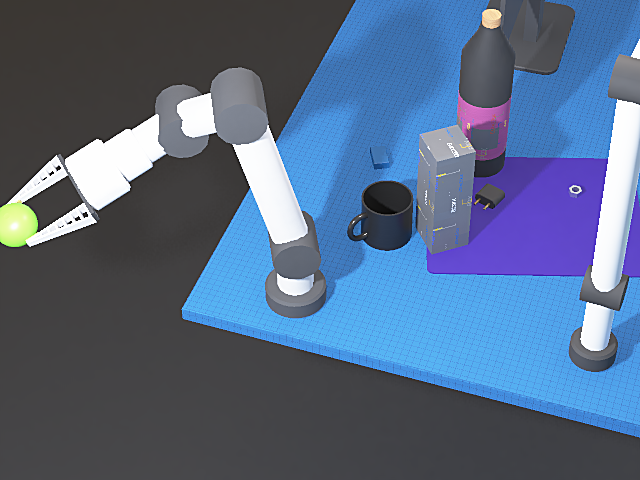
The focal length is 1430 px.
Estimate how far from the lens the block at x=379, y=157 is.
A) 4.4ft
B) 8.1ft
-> B)
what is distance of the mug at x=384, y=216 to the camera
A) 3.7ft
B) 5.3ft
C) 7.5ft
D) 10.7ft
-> C)
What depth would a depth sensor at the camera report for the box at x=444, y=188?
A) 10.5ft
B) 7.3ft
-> B)
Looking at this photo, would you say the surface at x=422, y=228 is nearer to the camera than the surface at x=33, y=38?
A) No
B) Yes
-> B)
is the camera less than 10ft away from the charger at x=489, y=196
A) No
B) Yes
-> B)
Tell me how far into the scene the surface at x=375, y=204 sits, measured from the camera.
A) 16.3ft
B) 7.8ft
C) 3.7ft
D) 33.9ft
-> B)
